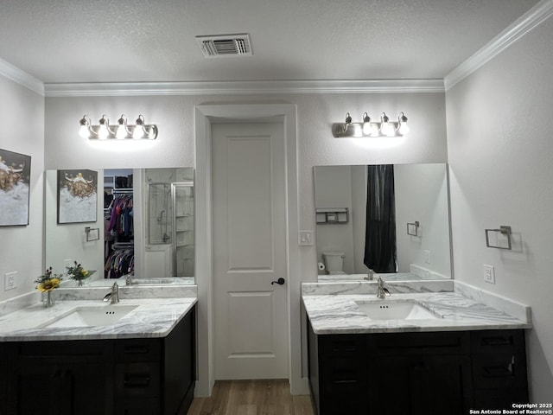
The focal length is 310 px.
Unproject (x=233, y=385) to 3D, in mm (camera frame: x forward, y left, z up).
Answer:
(2662, 364, -1513)

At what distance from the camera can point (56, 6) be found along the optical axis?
159cm

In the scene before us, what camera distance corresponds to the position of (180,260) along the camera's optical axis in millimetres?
2527

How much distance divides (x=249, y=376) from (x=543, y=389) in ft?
6.67

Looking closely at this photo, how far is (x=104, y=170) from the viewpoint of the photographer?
2527mm

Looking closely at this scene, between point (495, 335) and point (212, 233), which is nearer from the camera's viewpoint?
point (495, 335)

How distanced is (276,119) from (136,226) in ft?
4.80

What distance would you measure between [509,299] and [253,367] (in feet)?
6.57

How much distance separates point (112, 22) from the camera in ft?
5.69

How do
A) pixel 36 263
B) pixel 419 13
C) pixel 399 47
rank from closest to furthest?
pixel 419 13 < pixel 399 47 < pixel 36 263

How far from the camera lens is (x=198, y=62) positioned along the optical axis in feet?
7.23

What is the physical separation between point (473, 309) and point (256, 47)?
2252mm

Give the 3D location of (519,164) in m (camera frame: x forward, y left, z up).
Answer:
(1.85, -1.44, 0.25)

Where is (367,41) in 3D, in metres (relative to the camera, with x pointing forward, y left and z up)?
(1.97, -0.57, 1.05)

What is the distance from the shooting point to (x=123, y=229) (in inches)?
98.5

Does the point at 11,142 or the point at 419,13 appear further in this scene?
the point at 11,142

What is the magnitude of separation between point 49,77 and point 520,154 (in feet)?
10.8

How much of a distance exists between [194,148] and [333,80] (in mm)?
1256

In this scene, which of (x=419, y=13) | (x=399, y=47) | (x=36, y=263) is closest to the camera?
(x=419, y=13)

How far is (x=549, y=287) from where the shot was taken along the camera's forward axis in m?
1.68

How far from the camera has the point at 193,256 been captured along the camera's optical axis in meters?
2.53

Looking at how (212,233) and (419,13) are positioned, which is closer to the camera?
(419,13)

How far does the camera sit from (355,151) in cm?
258
